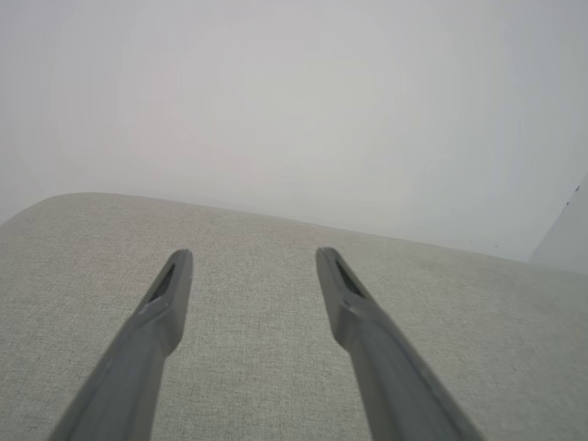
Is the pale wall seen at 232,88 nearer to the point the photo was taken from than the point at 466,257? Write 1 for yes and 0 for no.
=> 0
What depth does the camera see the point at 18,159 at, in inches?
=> 20.0 inches.
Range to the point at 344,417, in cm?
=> 22.0 centimeters.
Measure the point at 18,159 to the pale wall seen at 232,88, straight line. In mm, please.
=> 424 millimeters.
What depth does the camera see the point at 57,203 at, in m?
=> 0.403 meters.
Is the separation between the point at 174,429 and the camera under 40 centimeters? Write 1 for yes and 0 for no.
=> 1
